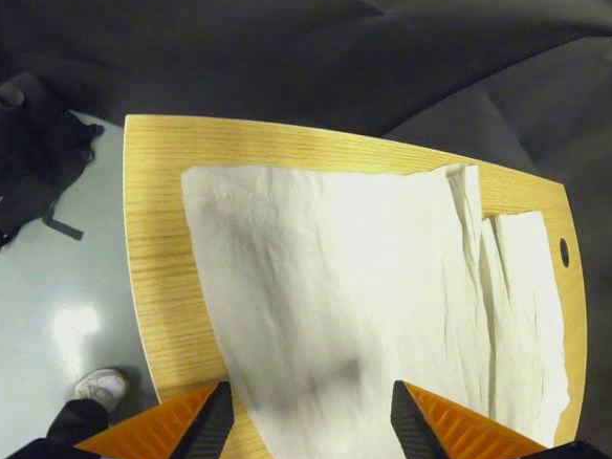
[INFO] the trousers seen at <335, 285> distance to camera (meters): 0.217
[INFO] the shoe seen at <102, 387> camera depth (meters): 0.651
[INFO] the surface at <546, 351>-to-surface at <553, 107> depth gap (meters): 0.121
